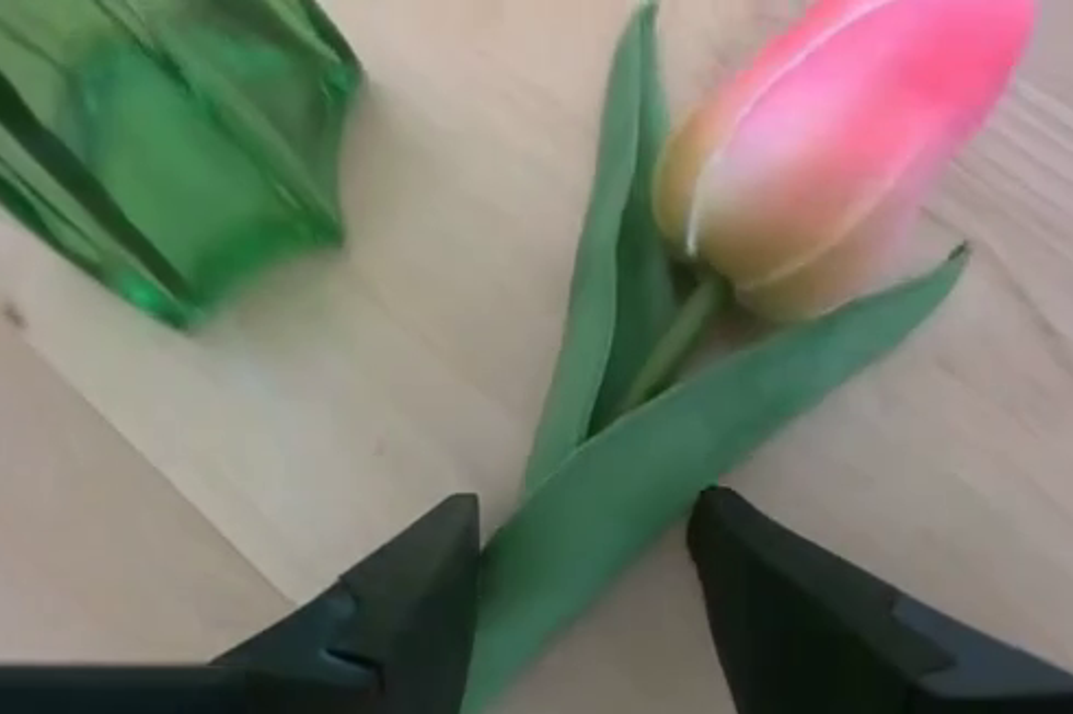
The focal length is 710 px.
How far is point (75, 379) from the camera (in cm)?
11.3
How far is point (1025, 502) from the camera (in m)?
0.104
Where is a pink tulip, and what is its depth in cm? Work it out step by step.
Position in the image: (844, 132)
Edges: (753, 62), (931, 182)
Span in the image = √((931 − 753)² + (182 − 62)²) = 215 px
True span ≈ 2.8 cm
Distance = focal length × true span ÷ span in the image = 710 × 2.8 ÷ 215 = 9.2 cm
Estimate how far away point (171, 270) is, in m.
0.109
